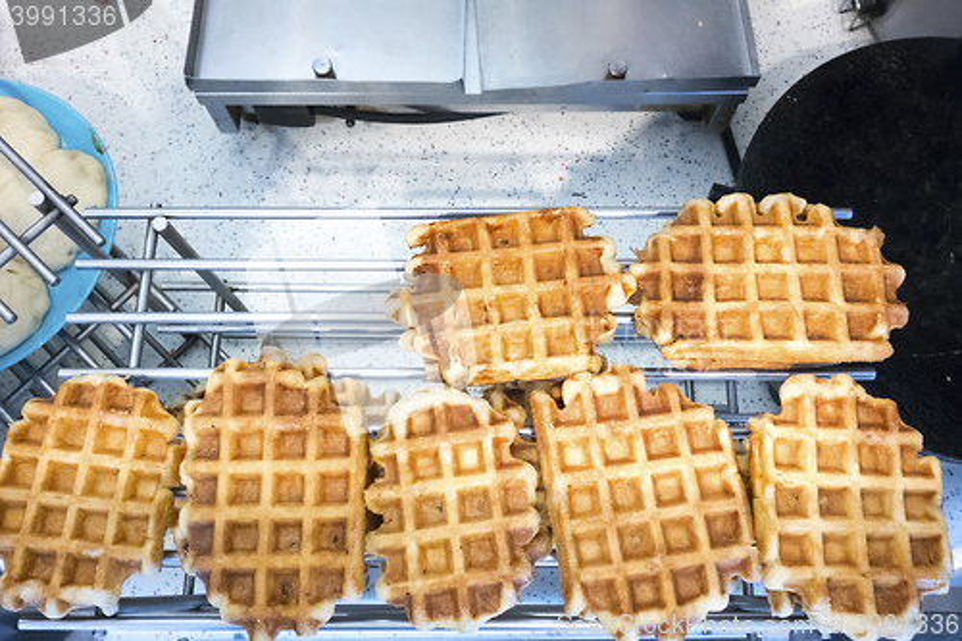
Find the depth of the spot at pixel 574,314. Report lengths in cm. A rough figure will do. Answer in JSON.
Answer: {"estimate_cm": 43}
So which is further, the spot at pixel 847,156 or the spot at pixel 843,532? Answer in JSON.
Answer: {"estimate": "spot at pixel 847,156"}
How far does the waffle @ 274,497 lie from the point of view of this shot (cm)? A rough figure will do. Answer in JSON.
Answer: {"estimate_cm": 40}
